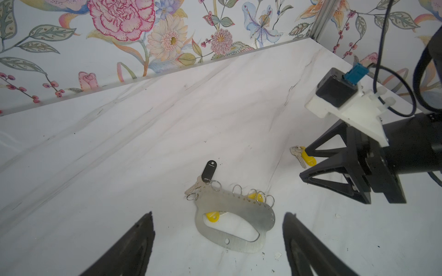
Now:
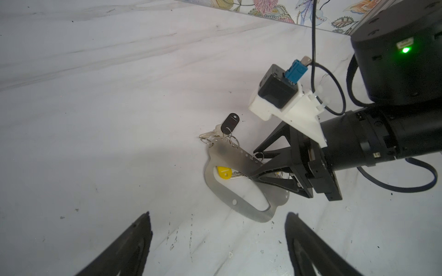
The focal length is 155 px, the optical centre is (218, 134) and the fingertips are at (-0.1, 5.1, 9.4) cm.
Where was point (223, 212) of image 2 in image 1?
[216, 256]
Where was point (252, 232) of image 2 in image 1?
[245, 269]
